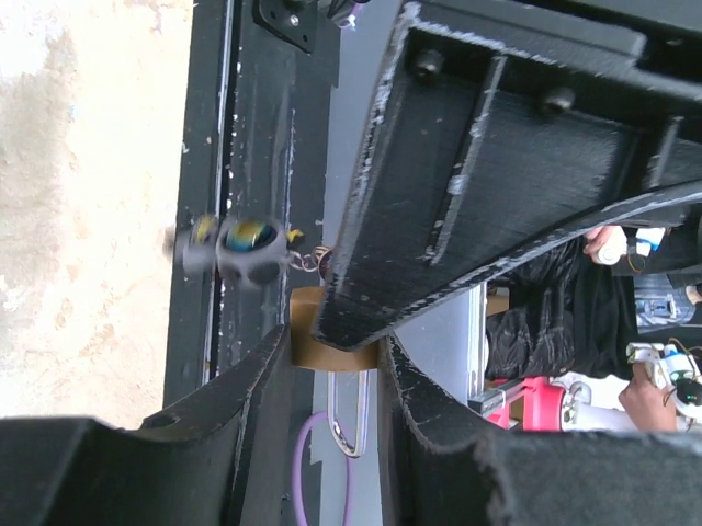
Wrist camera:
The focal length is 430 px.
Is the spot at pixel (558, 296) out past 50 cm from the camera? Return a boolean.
True
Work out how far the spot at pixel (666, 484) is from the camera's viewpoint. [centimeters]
Maybe 3.1 cm.
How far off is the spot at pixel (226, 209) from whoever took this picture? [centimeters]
34.0 cm or so.
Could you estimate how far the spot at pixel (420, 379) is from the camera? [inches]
The spot at pixel (420, 379) sits about 3.8 in away.
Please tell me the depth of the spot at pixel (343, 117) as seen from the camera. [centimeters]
Around 45.4 cm.
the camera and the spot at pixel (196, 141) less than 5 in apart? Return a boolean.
False
